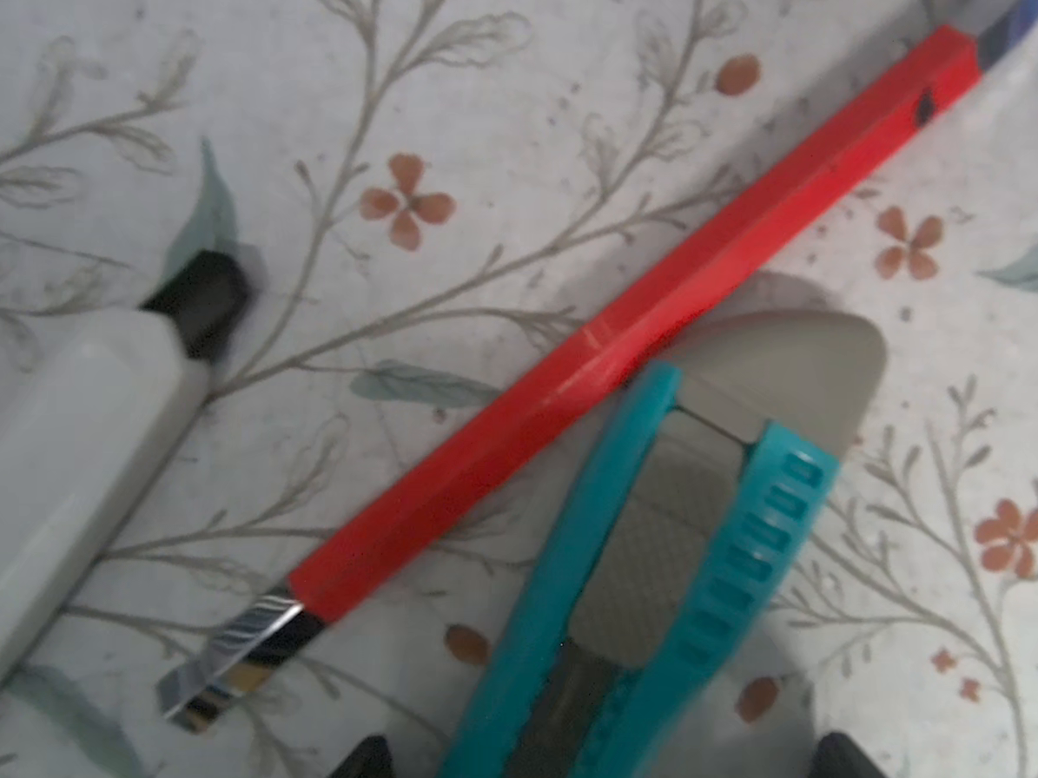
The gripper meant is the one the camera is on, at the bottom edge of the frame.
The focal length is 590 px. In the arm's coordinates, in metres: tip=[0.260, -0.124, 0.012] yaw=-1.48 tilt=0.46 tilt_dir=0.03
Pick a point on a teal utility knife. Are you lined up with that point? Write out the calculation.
Teal utility knife: at (671, 545)
Going straight down, the gripper lands at: (599, 773)
Gap right in the image ~ 0.010 m
Gap up in the image ~ 0.037 m
Image right, in the arm's axes = (cos(yaw), sin(yaw)) = (cos(-1.48), sin(-1.48)) = (0.091, -0.996)
Image up, in the arm's axes = (-sin(yaw), cos(yaw)) = (0.996, 0.091)
Move = gap right * image right + gap up * image up = 0.010 * (0.091, -0.996) + 0.037 * (0.996, 0.091) = (0.038, -0.007) m
Goal = tip + move = (0.260, -0.124) + (0.038, -0.007) = (0.298, -0.131) m
Length of the move = sqrt(0.038**2 + (-0.007)**2) = 0.039 m
Lined up (within 0.02 m)? 0.039 >= 0.02, so no
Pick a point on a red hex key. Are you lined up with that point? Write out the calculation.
Red hex key: at (636, 319)
Going straight down, the gripper lands at: (599, 773)
Gap right in the image ~ 0.006 m
Gap up in the image ~ 0.067 m
Image right, in the arm's axes = (cos(yaw), sin(yaw)) = (cos(-1.48), sin(-1.48)) = (0.091, -0.996)
Image up, in the arm's axes = (-sin(yaw), cos(yaw)) = (0.996, 0.091)
Move = gap right * image right + gap up * image up = 0.006 * (0.091, -0.996) + 0.067 * (0.996, 0.091) = (0.067, 0.000) m
Goal = tip + move = (0.260, -0.124) + (0.067, 0.000) = (0.327, -0.124) m
Length of the move = sqrt(0.067**2 + 0.000**2) = 0.067 m
Lined up (within 0.02 m)? 0.067 >= 0.02, so no
